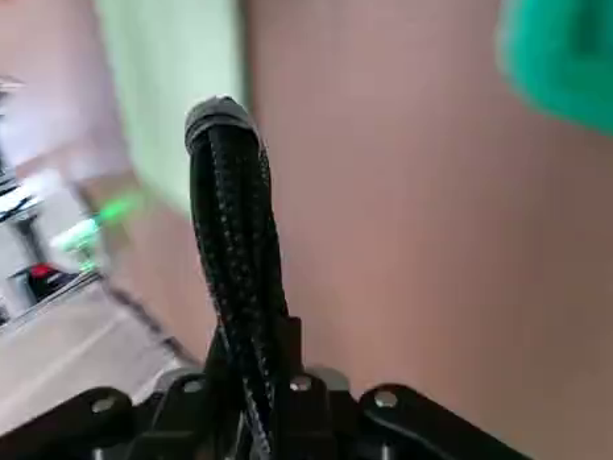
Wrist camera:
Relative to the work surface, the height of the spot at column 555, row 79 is 1.7 cm.
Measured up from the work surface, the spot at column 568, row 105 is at 2.4 cm.
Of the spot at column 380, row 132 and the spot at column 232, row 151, the spot at column 380, row 132 is lower.
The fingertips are 22.9 cm off the work surface.
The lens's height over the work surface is 29.2 cm.
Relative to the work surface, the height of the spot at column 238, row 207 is 22.4 cm.
